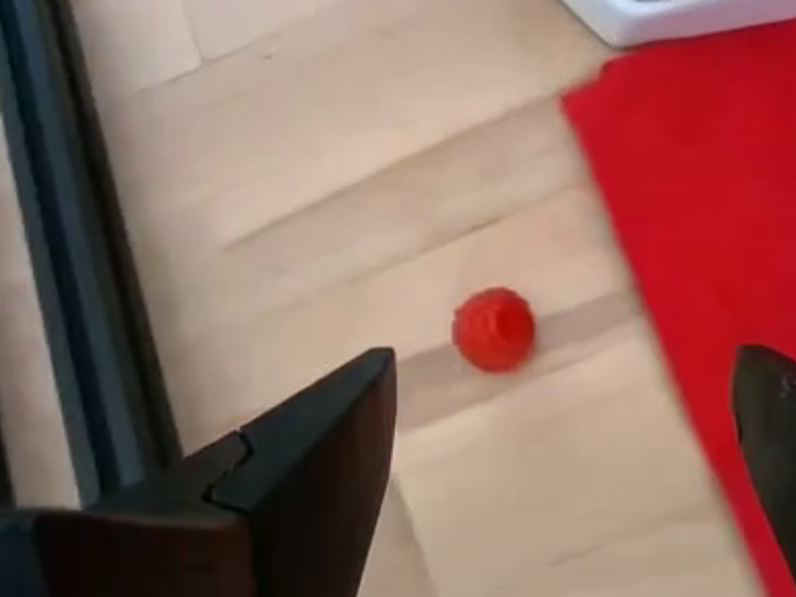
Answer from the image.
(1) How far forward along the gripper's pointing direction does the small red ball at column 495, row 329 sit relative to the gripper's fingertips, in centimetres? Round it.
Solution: About 6 centimetres.
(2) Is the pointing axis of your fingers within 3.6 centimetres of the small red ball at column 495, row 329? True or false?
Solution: true
